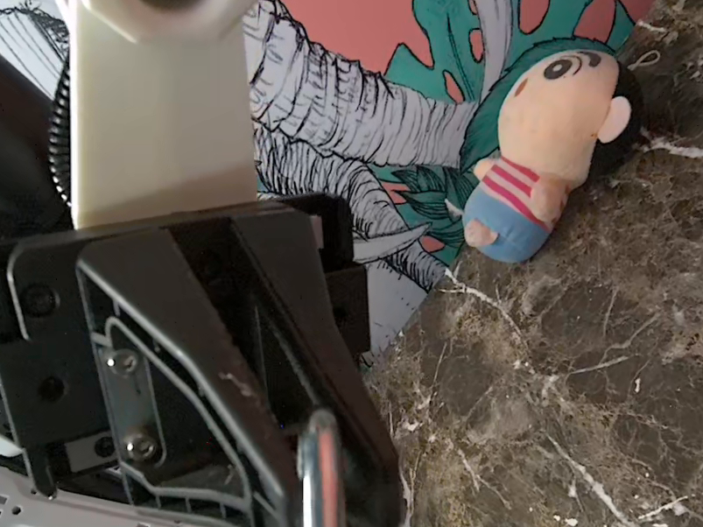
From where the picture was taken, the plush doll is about 462 millimetres away.
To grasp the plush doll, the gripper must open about 87 millimetres.
